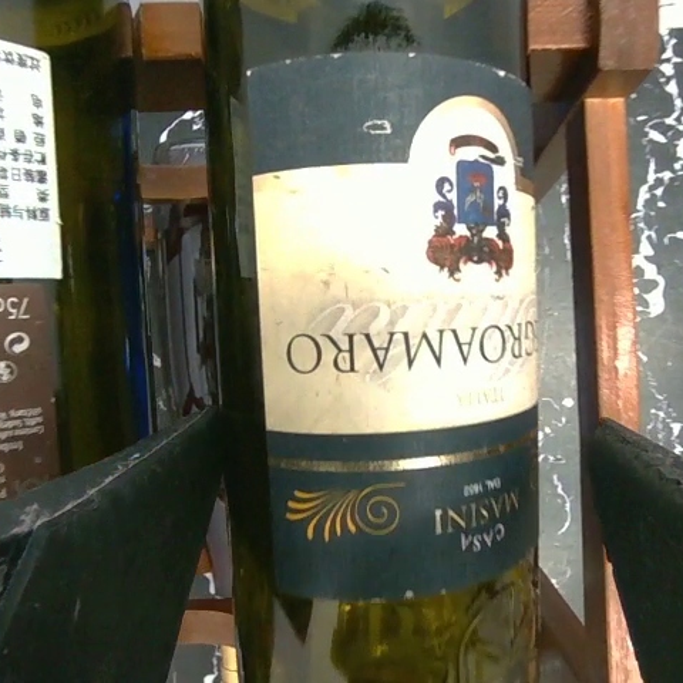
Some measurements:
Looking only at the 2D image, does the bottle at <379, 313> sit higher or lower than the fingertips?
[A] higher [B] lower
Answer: A
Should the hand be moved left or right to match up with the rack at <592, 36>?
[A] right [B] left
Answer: A
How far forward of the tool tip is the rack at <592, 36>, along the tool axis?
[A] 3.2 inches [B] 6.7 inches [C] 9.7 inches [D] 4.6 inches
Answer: A
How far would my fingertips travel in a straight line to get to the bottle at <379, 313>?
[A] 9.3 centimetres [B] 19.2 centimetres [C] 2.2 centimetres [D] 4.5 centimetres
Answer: D
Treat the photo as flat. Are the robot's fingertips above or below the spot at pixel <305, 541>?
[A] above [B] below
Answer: A
